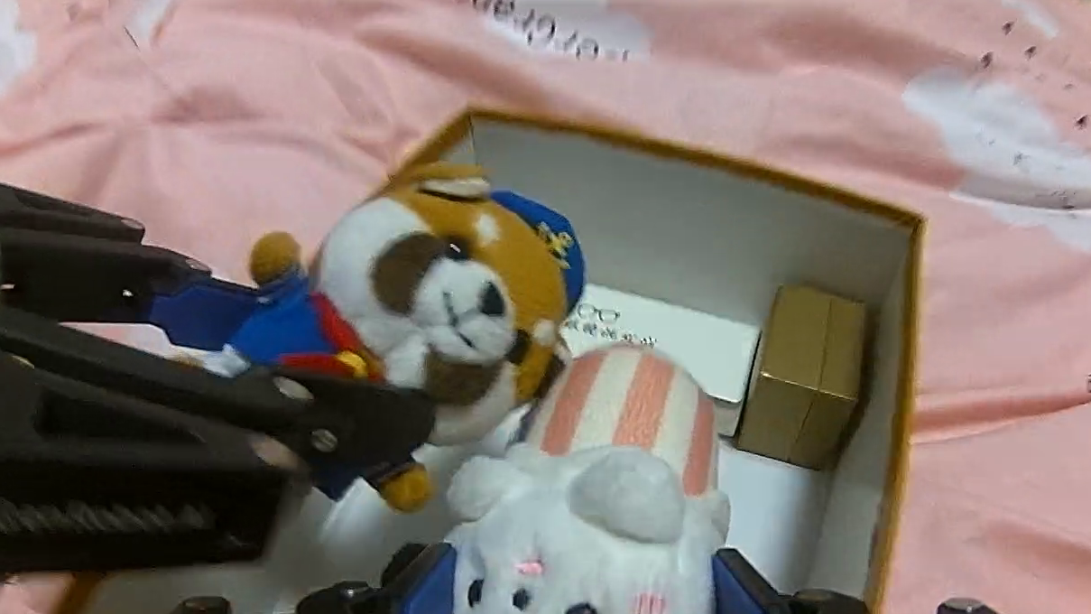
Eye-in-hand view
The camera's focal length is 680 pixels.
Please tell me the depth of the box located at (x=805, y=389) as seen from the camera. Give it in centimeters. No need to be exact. Roughly 27cm.
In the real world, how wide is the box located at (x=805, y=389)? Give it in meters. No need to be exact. The box located at (x=805, y=389): about 0.04m.
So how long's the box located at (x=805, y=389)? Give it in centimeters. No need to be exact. My estimate is 8cm.
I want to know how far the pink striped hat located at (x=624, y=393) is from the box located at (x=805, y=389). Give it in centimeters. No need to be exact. Just about 14cm.
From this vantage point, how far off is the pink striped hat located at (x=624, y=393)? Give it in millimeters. Approximately 157mm.
